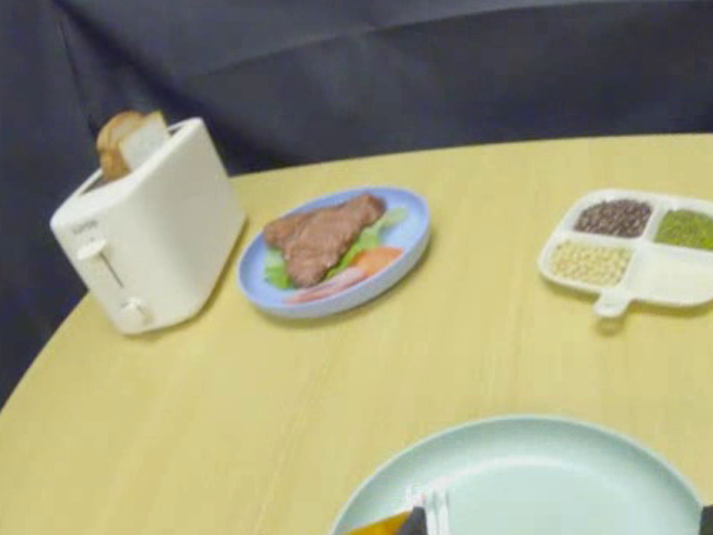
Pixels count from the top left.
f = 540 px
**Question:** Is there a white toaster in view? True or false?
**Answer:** true

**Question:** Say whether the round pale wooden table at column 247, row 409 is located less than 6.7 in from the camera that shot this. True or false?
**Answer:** false

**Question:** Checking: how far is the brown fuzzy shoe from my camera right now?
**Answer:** The camera can't see the brown fuzzy shoe from here.

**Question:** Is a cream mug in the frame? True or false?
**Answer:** false

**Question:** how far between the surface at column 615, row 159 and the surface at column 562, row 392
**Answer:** I'd say 16.1 in.

